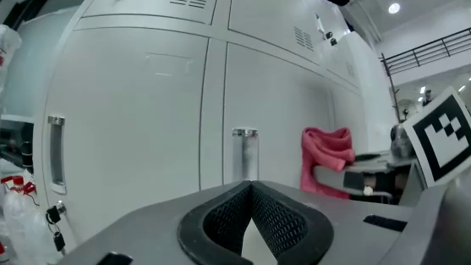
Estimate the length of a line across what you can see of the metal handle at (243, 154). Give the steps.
Physical size ≈ 3.9 cm
Endpoints: (232, 154), (258, 154)
Size in the image = 258 - 232 = 26 px
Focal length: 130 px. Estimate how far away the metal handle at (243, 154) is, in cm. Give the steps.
Distance from the camera = focal length · physical size / size in the image = 130 · 3.9 / 26 = 19.5 cm
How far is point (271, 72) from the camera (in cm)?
22.7
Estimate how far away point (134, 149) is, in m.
0.123
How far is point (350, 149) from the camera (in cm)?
12.5
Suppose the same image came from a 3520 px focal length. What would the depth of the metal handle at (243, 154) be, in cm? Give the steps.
Distance from the camera = focal length · physical size / size in the image = 3520 · 3.9 / 26 = 528.0 cm
